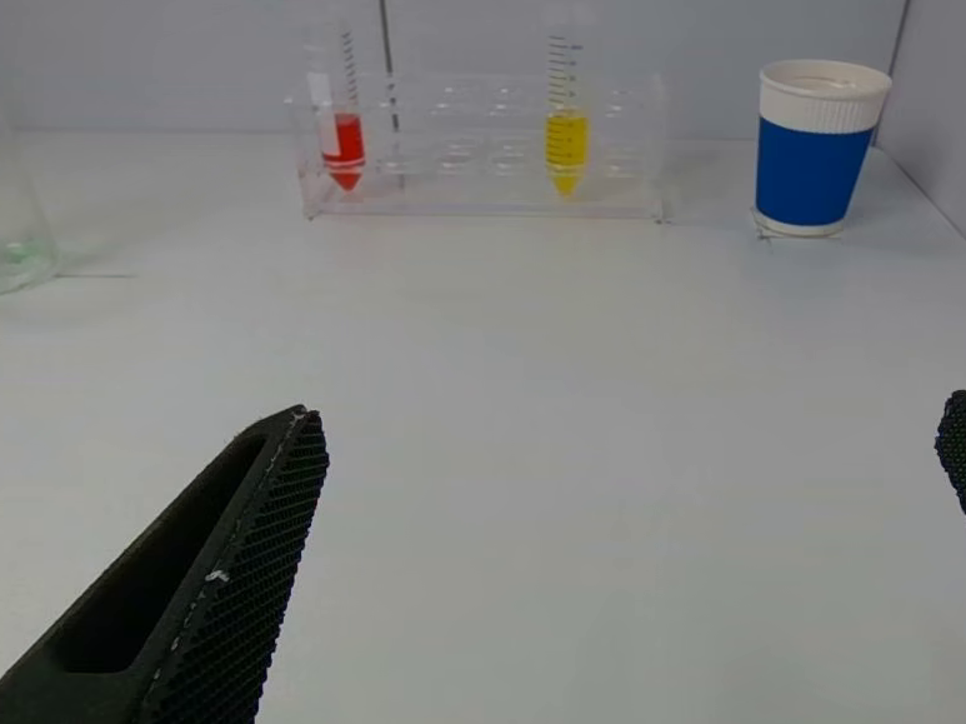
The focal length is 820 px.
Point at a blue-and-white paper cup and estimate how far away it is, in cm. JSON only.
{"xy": [821, 99], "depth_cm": 46.0}
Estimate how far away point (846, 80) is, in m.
0.506
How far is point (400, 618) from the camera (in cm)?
27.6
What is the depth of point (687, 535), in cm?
30.9
